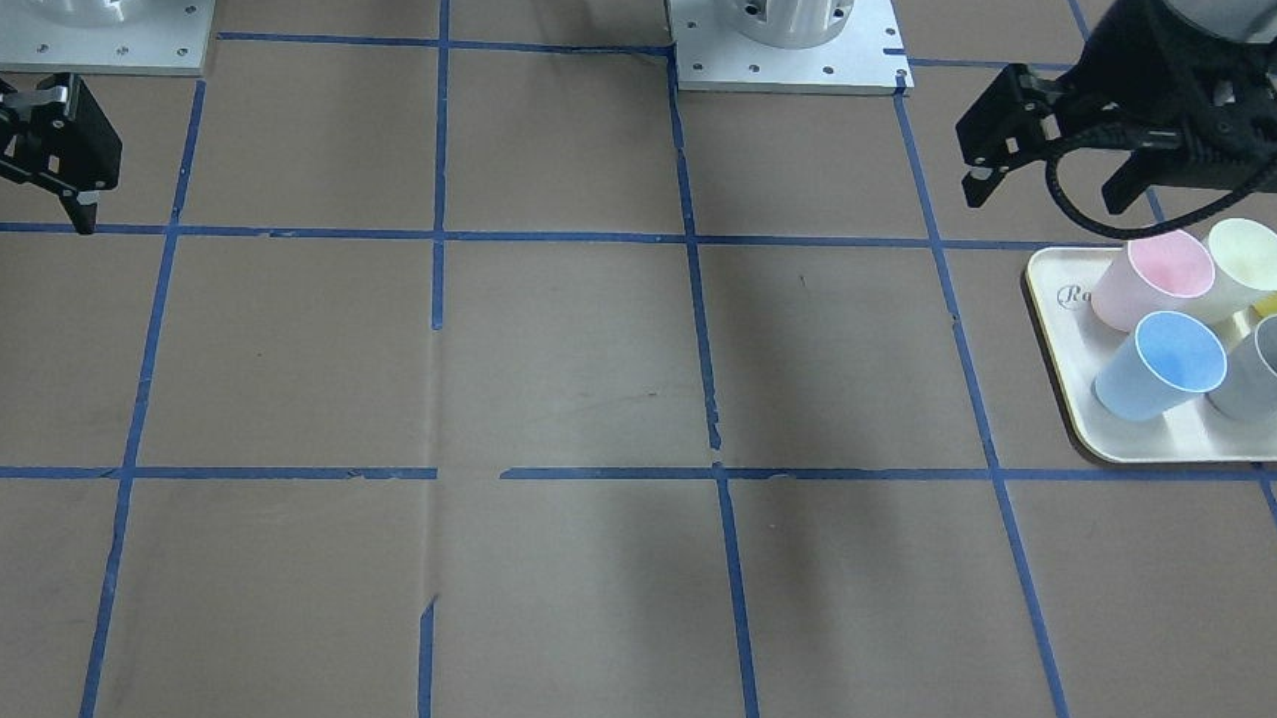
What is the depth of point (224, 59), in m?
1.063
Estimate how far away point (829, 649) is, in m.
0.796
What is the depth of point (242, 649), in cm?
77.6
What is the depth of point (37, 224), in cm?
94.9
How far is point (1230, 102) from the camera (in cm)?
47.7
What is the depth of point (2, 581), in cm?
79.6
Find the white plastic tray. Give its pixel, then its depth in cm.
(1063, 283), 97.2 cm
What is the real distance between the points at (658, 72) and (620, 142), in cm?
10.8
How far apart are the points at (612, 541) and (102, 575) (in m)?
0.400
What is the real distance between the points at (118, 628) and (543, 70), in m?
0.673
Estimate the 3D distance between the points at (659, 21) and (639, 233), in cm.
27.9
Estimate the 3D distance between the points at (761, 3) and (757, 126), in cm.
13.5
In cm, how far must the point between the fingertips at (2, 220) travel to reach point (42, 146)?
7.5
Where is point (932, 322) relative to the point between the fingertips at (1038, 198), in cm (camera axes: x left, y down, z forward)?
-5.8, 7.8, 30.7
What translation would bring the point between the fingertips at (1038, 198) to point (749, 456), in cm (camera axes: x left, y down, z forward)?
12.8, 19.1, 22.9
